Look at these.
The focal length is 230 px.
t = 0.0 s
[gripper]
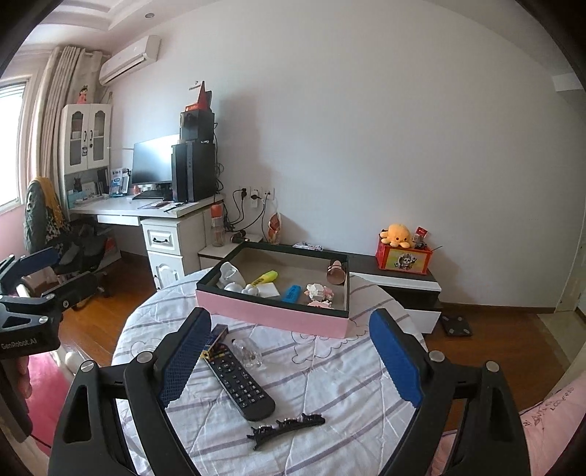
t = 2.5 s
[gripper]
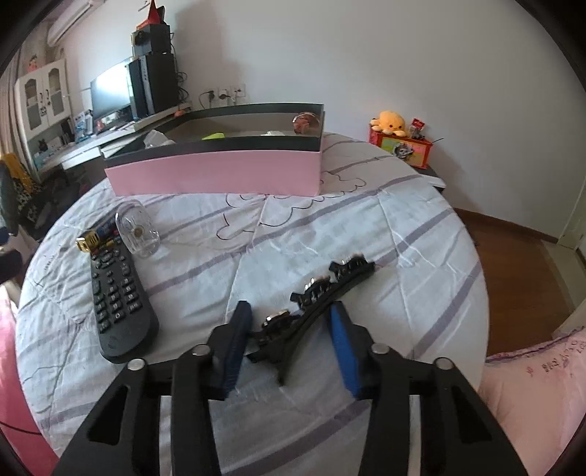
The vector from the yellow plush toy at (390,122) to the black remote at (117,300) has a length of 121.0 cm.
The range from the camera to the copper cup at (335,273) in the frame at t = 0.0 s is 50.9 cm.
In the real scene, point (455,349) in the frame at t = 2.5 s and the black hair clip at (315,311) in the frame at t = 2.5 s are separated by 8.8 cm, point to point.
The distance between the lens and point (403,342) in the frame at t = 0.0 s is 7.7 cm.
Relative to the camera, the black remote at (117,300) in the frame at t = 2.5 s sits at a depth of 11.2 cm.
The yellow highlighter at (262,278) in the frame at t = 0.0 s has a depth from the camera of 49.7 cm.
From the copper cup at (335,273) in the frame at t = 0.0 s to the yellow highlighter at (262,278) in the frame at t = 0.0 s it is 16.6 cm.
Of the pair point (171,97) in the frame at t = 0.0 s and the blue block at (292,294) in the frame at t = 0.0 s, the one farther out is point (171,97) in the frame at t = 0.0 s.
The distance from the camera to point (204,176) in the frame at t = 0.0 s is 130.4 cm.
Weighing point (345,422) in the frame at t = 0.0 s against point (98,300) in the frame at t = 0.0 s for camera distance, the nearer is point (345,422) in the frame at t = 0.0 s.
